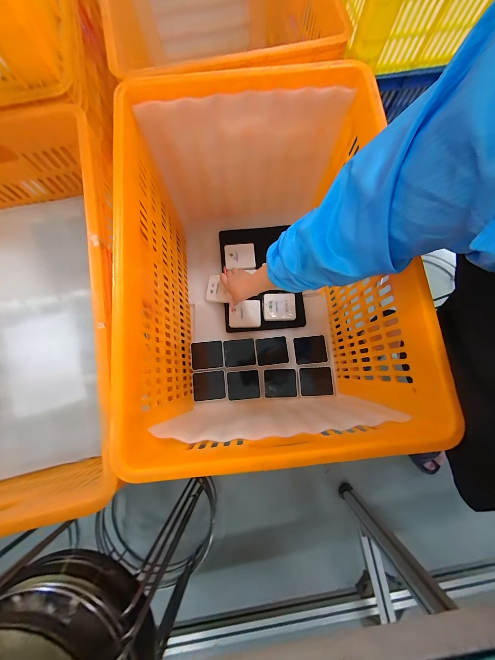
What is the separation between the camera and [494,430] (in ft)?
1.035

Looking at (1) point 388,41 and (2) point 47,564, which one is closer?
(2) point 47,564

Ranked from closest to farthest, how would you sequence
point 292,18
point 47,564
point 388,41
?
point 47,564, point 388,41, point 292,18

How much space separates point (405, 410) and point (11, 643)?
0.621m

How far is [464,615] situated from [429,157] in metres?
0.297

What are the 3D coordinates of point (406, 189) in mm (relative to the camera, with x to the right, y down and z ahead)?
(149, -132, 213)

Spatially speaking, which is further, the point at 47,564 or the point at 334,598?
the point at 334,598

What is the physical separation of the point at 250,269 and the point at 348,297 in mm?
313

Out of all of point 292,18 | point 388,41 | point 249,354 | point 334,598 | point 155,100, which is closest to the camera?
point 155,100

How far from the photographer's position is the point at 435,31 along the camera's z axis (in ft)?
1.777

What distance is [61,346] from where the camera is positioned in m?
0.545

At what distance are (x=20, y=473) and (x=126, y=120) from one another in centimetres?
72.2

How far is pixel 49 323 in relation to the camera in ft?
1.780

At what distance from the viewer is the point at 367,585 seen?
652 millimetres

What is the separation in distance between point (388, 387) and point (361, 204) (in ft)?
1.094

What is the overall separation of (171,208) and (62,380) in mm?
529

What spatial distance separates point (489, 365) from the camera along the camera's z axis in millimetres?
352

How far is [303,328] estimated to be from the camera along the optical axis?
0.700 metres

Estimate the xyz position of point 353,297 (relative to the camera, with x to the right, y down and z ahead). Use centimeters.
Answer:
(25.0, -7.6, 53.6)

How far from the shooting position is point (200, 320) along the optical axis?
70.9cm

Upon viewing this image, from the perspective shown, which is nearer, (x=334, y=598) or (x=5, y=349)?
(x=5, y=349)

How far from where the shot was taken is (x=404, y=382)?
0.388 meters

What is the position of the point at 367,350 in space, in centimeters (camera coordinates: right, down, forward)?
(25.8, 4.4, 49.1)
